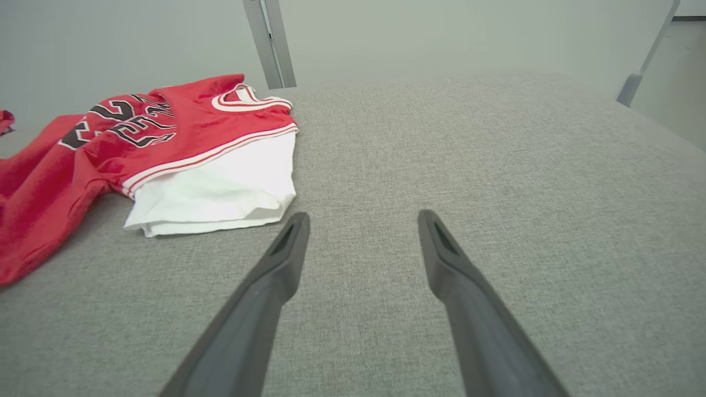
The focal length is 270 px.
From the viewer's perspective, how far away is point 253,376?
6.1cm

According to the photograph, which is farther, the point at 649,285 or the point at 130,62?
the point at 130,62

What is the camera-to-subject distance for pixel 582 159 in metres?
0.237

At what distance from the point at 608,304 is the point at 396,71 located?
0.685 meters

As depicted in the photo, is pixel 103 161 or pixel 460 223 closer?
pixel 460 223

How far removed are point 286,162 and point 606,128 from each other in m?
0.327

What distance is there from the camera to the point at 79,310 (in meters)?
0.169

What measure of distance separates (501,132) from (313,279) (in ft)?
0.760

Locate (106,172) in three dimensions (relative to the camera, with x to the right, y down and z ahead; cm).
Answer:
(-22.7, -2.4, 24.3)

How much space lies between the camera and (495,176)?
22.5 centimetres

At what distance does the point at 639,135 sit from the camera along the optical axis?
264 millimetres

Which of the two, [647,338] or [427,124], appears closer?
[647,338]

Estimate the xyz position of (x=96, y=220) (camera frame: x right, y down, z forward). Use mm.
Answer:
(-212, 19, 219)

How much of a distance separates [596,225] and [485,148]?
0.105 m

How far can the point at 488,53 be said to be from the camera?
69.0cm

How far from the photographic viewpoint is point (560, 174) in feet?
0.732

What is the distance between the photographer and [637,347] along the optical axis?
135 mm

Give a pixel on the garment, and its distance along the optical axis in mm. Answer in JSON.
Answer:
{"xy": [166, 143], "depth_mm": 279}
